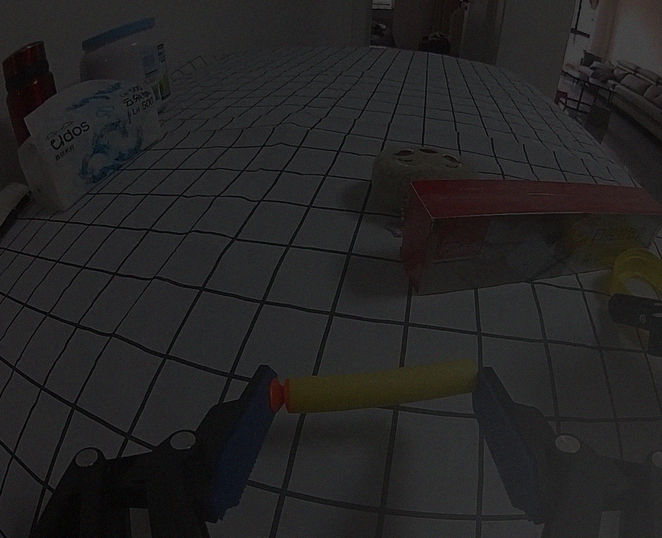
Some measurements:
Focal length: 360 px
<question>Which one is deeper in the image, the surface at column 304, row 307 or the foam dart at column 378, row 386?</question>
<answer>The surface at column 304, row 307.</answer>
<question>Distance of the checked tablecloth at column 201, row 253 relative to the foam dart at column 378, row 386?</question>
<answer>Approx. 162 mm.</answer>
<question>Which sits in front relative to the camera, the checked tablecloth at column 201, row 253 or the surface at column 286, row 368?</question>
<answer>The surface at column 286, row 368.</answer>
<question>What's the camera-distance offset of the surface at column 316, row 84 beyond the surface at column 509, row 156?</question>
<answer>Approx. 198 mm.</answer>
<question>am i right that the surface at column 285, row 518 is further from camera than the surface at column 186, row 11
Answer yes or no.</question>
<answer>No.</answer>
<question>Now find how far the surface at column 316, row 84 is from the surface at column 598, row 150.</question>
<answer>Approx. 457 mm.</answer>
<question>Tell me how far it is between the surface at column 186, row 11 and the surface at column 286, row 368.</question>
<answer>Approx. 944 mm.</answer>
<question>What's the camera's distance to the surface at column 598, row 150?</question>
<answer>Approx. 389 mm.</answer>
